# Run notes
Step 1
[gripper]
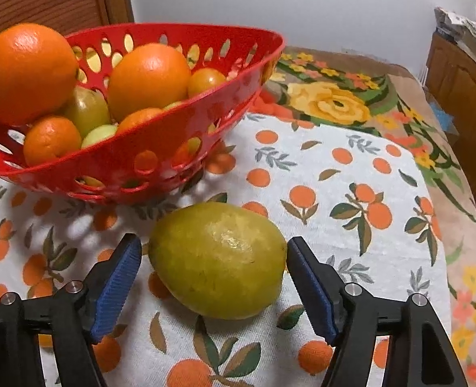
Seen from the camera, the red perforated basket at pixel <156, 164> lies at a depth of 0.103 metres.
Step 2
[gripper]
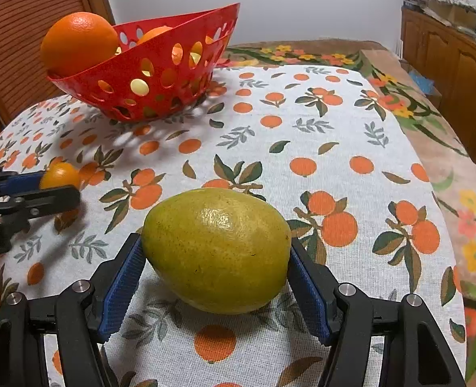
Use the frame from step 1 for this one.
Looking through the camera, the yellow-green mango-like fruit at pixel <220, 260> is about 0.099 metres away.
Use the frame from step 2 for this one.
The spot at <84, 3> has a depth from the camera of 0.794 metres.
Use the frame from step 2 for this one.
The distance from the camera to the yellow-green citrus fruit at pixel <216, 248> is 0.088 metres.
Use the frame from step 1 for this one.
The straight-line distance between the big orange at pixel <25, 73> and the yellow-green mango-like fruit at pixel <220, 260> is 0.158 metres.
